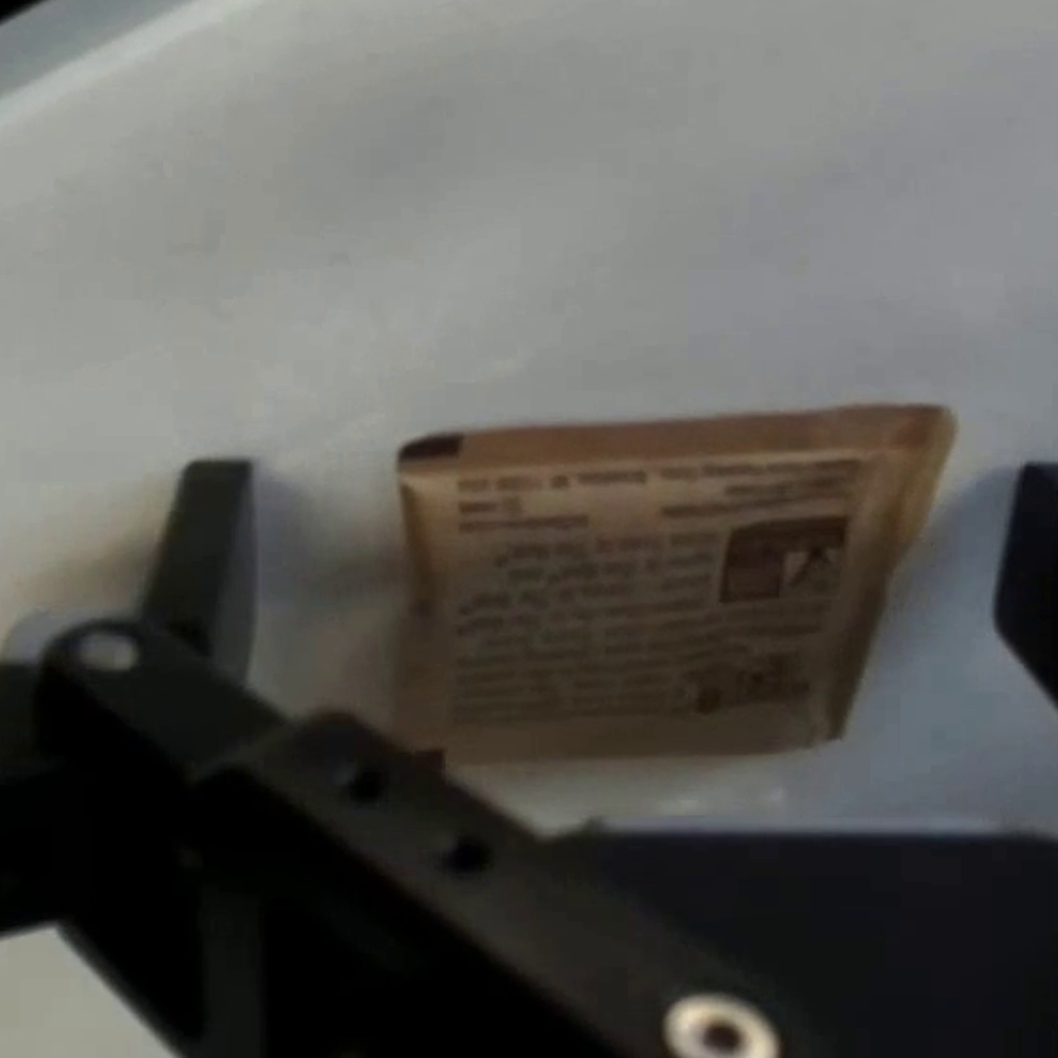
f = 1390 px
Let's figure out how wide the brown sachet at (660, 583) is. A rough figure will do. About 5 cm
